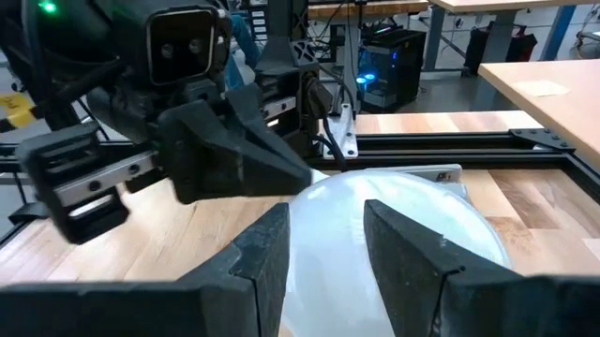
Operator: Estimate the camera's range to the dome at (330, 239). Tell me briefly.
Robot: About 12.6 cm.
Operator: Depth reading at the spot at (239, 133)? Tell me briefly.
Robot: About 17.3 cm.
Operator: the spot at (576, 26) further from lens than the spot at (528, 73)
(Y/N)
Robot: Y
